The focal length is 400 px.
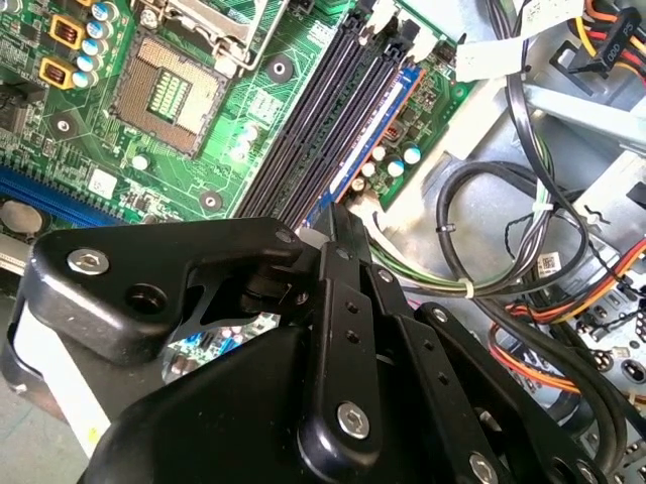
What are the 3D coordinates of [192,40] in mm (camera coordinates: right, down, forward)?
(-56, -87, 171)

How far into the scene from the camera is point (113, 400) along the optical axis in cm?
6.2

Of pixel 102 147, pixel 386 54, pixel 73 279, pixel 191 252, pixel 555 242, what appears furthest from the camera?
pixel 555 242

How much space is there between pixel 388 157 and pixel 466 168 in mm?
46

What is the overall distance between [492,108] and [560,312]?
0.343 feet

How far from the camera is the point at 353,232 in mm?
147

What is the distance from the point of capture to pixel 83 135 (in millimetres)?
190

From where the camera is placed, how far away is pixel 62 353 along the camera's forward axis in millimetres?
65

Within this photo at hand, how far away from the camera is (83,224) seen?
0.659ft

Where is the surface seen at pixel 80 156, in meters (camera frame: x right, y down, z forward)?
(-0.119, -0.042, 0.195)

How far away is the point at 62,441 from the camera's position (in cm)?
19.8

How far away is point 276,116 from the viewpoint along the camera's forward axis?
0.188 meters

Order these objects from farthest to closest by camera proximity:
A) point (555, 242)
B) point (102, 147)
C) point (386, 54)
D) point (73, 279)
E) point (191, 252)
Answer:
point (555, 242)
point (102, 147)
point (386, 54)
point (191, 252)
point (73, 279)

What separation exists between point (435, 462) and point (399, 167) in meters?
0.146

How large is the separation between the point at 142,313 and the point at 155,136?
0.144m

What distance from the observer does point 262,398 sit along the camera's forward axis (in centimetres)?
6.8

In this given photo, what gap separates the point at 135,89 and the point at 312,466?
17.7 centimetres

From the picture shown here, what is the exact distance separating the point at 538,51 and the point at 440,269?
126mm

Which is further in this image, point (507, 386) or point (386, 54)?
point (386, 54)

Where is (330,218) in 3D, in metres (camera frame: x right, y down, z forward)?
(0.003, -0.008, 0.147)

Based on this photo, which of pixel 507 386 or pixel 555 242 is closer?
pixel 507 386

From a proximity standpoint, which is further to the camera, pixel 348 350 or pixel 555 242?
pixel 555 242

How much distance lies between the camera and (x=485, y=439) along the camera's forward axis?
0.072 metres
